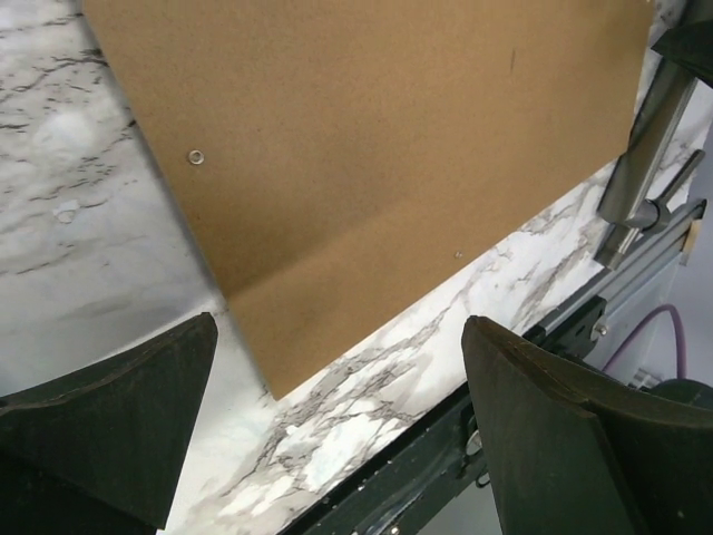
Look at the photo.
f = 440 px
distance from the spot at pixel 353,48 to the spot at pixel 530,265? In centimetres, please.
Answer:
21.4 cm.
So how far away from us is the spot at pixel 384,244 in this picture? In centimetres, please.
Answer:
20.3 cm.
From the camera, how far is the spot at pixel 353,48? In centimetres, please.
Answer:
15.4 cm.
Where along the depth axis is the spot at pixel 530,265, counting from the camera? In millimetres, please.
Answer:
311 mm.
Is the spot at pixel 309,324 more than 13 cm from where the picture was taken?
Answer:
Yep.
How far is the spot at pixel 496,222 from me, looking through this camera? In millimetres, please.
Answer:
253 mm.
